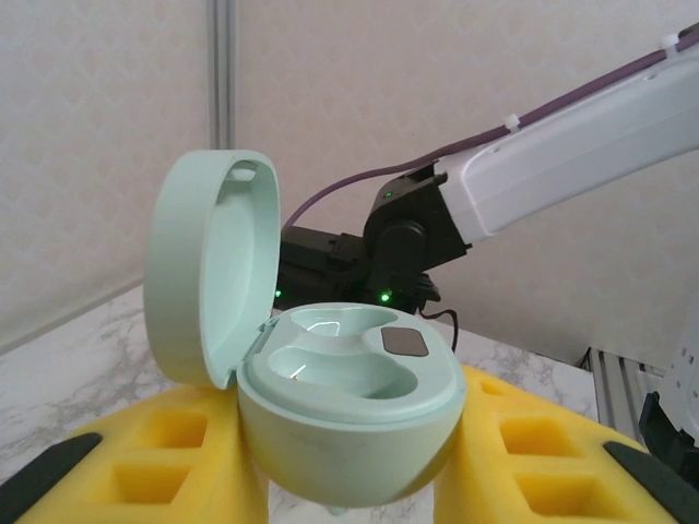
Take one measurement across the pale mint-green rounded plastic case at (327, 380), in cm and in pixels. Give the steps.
True span ~ 5.7 cm
Edges: (156, 205), (426, 481)
Span in pixels = sqrt((426 - 156)**2 + (481 - 205)**2) = 386 px
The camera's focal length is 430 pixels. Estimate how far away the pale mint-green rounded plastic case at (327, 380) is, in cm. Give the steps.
Distance = focal length * true span / span in pixels = 430 * 5.7 / 386 = 6.3 cm
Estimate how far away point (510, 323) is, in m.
0.74
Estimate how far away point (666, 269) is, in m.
0.61
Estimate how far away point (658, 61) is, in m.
0.25
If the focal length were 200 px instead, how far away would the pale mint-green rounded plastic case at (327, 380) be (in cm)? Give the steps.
Distance = focal length * true span / span in pixels = 200 * 5.7 / 386 = 3.0 cm
